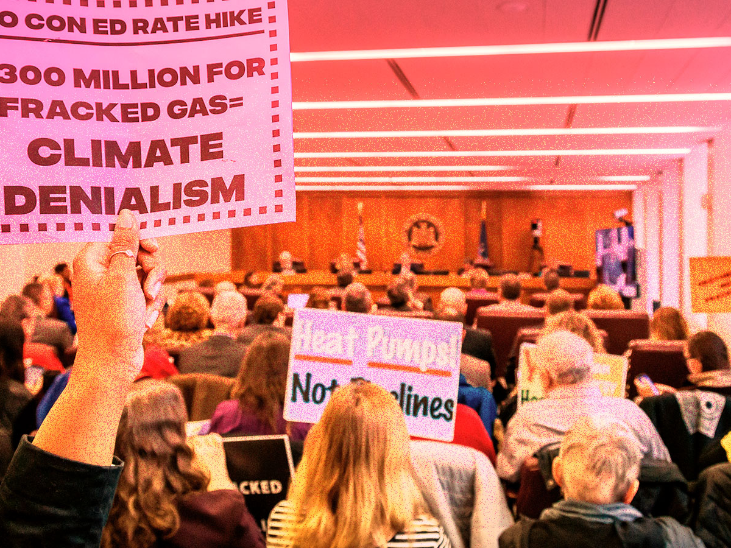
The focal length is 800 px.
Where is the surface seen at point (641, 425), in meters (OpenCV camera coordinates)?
(1.01, 0.56, 2.96)

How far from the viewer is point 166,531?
200cm

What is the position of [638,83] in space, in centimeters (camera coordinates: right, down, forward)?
(244, -170, 718)

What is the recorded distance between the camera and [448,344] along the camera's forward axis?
10.2 ft

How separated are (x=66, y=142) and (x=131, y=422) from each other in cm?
123

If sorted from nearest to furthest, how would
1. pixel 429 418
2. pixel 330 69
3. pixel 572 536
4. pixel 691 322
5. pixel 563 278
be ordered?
pixel 572 536 < pixel 429 418 < pixel 330 69 < pixel 691 322 < pixel 563 278

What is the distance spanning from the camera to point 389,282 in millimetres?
15465

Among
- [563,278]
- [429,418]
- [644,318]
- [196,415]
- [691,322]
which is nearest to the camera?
[429,418]

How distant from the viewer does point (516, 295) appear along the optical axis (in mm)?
8125

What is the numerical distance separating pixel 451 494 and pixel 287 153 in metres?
1.77

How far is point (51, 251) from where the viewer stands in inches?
424

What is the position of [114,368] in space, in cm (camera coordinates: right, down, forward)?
(-25, 10, 80)

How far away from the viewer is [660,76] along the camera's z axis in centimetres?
687

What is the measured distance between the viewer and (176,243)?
660 inches

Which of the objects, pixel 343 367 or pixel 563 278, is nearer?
pixel 343 367

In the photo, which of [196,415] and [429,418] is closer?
[429,418]

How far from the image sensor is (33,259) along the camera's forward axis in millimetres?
9654

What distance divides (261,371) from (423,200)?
17319 mm

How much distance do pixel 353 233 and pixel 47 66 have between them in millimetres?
19504

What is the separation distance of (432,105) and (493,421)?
4.58 m

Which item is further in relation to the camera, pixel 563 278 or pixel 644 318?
pixel 563 278

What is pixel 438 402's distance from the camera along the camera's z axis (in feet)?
9.98

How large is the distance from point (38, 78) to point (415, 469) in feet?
6.05
